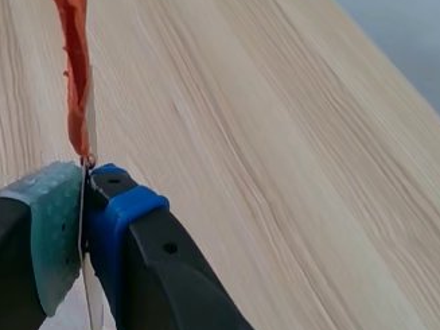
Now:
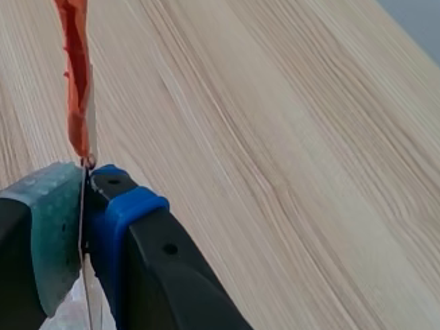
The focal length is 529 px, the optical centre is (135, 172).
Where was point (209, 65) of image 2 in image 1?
[218, 93]
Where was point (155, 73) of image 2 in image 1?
[168, 97]
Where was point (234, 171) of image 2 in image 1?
[234, 186]
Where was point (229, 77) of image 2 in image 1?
[236, 105]
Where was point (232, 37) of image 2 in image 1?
[241, 70]
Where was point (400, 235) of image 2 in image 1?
[386, 253]
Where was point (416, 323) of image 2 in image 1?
out of view
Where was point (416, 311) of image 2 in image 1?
[397, 323]
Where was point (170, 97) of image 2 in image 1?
[180, 119]
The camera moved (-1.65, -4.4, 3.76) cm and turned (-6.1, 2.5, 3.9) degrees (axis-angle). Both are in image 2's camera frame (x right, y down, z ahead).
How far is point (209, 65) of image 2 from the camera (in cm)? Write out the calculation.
In image 1: (218, 93)
Lens distortion: small
Without the rotation = (218, 93) rotated by (6.1, -2.5, -3.9) degrees = (189, 30)
Parallax in y = 30 - 65 = -35 px
Pixels from centre = 30 - 172 = -142 px
Depth = (focal length × move down - pixels from centre × move ahead) / parallax = (529 × (-4.4) - (-142) × 3.76) / (-35) = (-2327.6 - (-533.92)) / (-35) = -1793.68 / (-35) = 51.2 cm
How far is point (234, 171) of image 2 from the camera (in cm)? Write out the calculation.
In image 1: (234, 186)
Lens distortion: small
Without the rotation = (234, 186) rotated by (6.1, -2.5, -3.9) degrees = (209, 124)
Parallax in y = 124 - 171 = -47 px
Pixels from centre = 124 - 172 = -48 px
Depth = (focal length × move down - pixels from centre × move ahead) / parallax = (529 × (-4.4) - (-48) × 3.76) / (-47) = (-2327.6 - (-180.48)) / (-47) = -2147.12 / (-47) = 45.7 cm
